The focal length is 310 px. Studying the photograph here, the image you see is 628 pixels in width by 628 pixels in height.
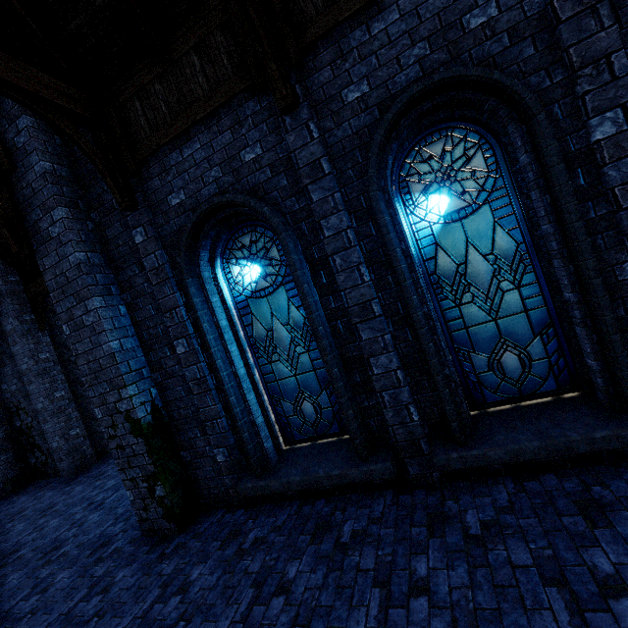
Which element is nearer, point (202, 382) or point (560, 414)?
point (560, 414)

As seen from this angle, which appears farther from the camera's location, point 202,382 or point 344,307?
point 202,382

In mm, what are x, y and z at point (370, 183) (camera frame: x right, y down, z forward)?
(663, -1528, 3691)

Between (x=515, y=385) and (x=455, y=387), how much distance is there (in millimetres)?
890

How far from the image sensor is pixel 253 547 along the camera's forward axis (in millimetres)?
4301

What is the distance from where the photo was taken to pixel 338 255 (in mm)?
4148

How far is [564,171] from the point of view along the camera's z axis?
309 centimetres

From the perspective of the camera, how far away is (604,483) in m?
3.35

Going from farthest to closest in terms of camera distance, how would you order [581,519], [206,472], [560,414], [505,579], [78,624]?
1. [206,472]
2. [78,624]
3. [560,414]
4. [581,519]
5. [505,579]

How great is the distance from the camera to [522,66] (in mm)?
3301

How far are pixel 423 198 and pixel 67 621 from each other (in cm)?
732

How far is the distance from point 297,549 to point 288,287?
3.53 metres

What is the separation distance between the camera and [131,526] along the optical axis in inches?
239

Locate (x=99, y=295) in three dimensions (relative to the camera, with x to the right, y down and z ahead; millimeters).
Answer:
(-3550, -301, 5199)

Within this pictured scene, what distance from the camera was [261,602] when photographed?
134 inches

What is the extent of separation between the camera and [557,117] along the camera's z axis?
10.7 feet

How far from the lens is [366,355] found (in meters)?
4.22

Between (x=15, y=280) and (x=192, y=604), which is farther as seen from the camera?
(x=15, y=280)

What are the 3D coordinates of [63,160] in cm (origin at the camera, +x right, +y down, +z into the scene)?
(-429, -263, 538)

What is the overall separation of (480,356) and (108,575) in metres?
6.42

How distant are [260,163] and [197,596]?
18.3 ft

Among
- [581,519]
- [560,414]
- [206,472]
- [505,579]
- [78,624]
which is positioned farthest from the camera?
[206,472]

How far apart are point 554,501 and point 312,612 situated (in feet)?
9.04
